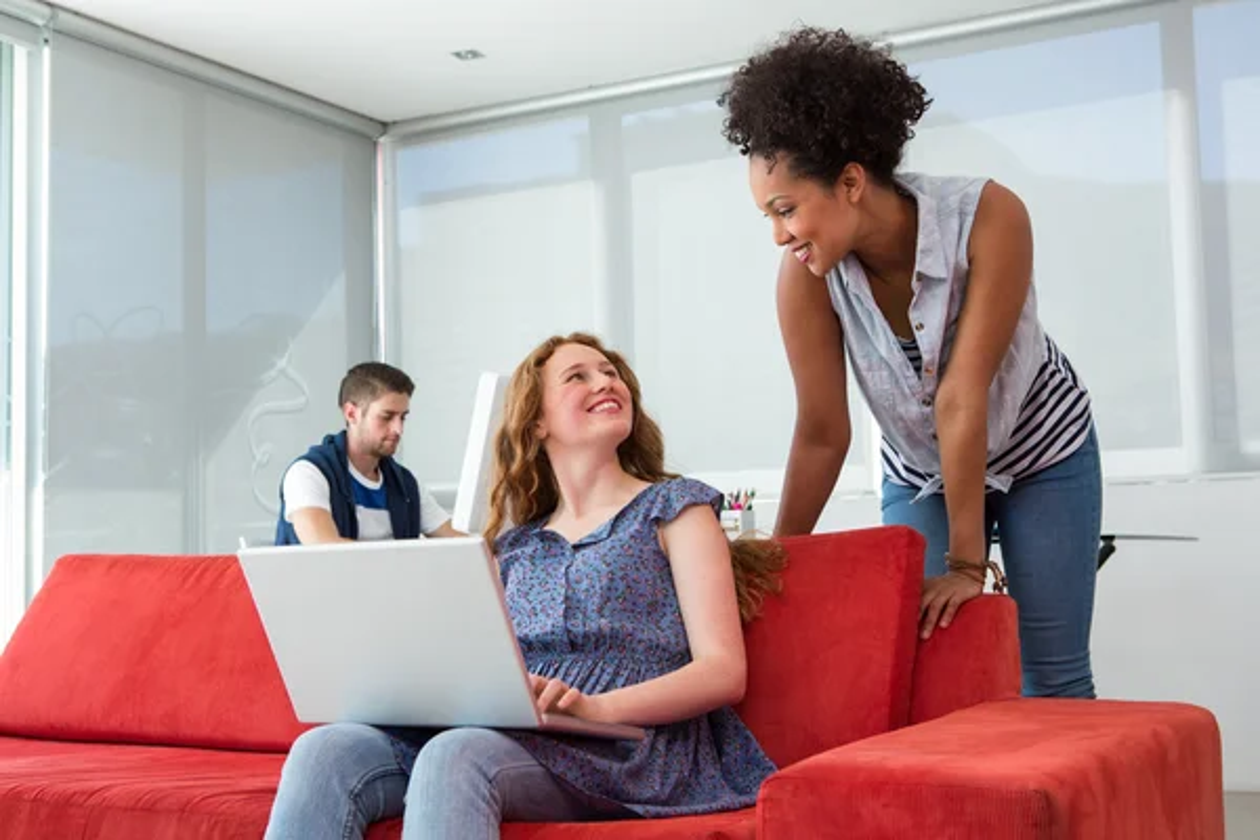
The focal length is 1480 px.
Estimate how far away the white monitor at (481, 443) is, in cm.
279.1
